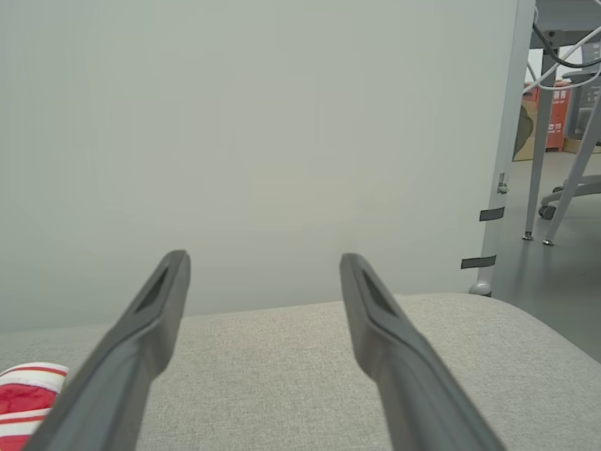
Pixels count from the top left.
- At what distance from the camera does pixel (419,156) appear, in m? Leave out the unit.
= 0.656
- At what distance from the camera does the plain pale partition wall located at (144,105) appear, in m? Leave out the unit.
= 0.556
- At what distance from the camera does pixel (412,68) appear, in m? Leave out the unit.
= 0.604
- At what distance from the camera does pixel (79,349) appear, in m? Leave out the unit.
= 0.381
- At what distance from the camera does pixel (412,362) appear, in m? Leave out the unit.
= 0.075
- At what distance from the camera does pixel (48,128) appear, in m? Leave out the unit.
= 0.544
